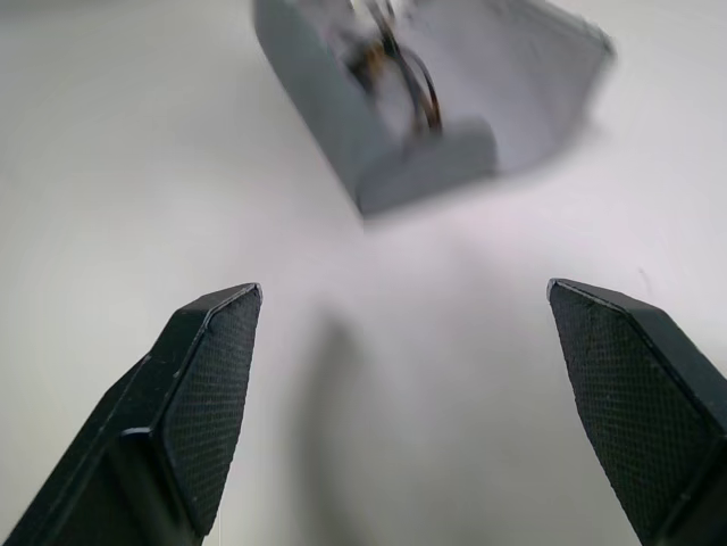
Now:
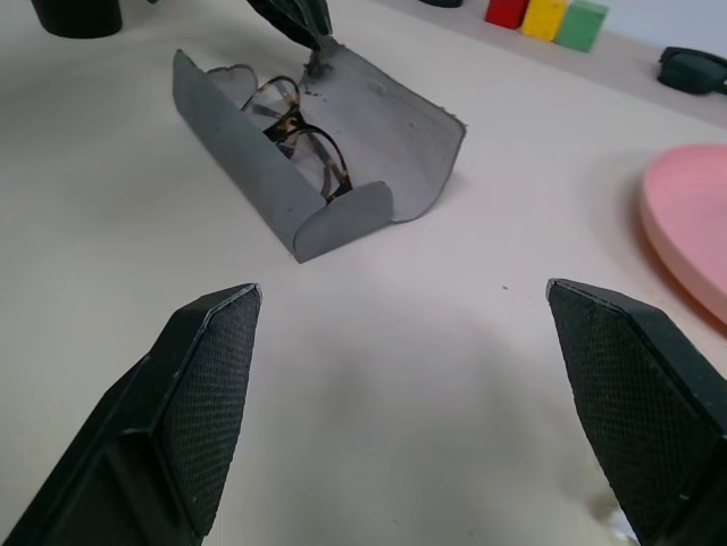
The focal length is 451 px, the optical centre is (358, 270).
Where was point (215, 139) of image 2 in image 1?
[288, 72]
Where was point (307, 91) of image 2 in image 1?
[406, 13]
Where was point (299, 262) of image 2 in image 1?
[364, 218]
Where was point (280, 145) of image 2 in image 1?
[361, 75]
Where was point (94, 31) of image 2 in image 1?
out of view
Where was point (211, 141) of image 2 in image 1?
[285, 75]
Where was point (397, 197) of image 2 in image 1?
[502, 143]
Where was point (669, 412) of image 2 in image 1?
on the gripper
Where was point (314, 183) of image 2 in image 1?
[394, 122]
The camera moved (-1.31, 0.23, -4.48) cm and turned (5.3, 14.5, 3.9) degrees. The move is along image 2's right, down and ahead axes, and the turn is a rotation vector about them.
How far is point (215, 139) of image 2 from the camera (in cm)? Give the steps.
Match in image 1: (288, 72)
Lens distortion: small
Corrected for the turn = (288, 72) rotated by (-5.3, -14.5, -3.9) degrees = (156, 116)
Shift in x = 156 - 215 = -59 px
Pixels from centre = 156 - 358 = -202 px
Depth = (focal length * move right - pixels from centre * move ahead) / shift = (451 * (-1.31) - (-202) * (-4.48)) / (-59) = (-590.81 - 904.96) / (-59) = -1495.77 / (-59) = 25.4 cm
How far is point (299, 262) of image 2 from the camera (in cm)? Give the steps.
Match in image 1: (364, 218)
Lens distortion: small
Corrected for the turn = (364, 218) rotated by (-5.3, -14.5, -3.9) degrees = (246, 263)
Shift in x = 246 - 299 = -53 px
Pixels from centre = 246 - 358 = -112 px
Depth = (focal length * move right - pixels from centre * move ahead) / shift = (451 * (-1.31) - (-112) * (-4.48)) / (-53) = (-590.81 - 501.76) / (-53) = -1092.57 / (-53) = 20.6 cm
